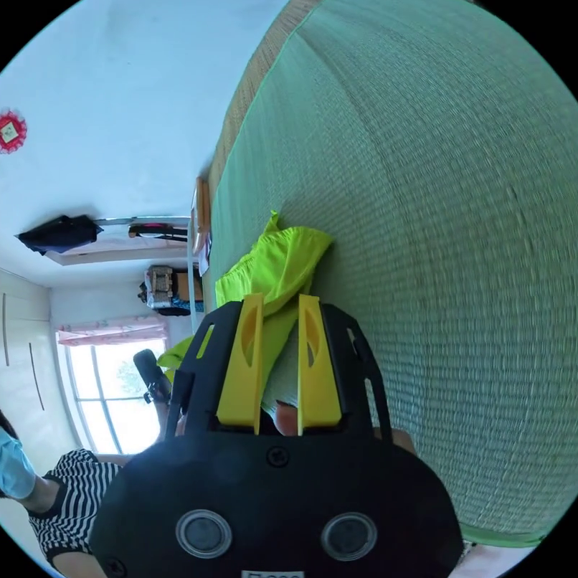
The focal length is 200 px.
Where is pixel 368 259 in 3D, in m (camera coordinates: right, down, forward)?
(0.101, -0.038, 0.247)

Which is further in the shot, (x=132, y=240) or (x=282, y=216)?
(x=132, y=240)

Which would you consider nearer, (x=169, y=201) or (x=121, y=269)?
(x=169, y=201)

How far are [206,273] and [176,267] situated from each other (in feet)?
8.587

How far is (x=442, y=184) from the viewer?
150 millimetres

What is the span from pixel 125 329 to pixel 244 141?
15.711 feet

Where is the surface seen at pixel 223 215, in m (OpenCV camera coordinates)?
(-0.345, -0.393, 1.003)

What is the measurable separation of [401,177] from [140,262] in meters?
3.984

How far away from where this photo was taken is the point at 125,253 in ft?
8.899

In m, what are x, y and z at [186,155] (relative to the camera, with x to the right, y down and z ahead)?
(-0.749, -1.009, 1.204)

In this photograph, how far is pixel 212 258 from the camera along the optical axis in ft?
4.407

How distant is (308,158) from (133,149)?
1.479 metres

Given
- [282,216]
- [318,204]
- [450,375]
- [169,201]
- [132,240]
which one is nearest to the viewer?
[450,375]

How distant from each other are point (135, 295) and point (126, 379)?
2150mm

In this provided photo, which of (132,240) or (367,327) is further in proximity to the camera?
(132,240)

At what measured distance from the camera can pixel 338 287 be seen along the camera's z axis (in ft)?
0.982

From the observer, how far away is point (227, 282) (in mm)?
828

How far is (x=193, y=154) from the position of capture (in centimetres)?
121.6

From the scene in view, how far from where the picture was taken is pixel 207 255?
1480 millimetres

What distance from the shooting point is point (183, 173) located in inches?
54.49

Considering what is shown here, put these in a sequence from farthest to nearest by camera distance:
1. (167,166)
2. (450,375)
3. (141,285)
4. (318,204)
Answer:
(141,285) → (167,166) → (318,204) → (450,375)

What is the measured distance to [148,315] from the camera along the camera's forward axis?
3.871 meters

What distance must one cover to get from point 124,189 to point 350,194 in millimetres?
2027
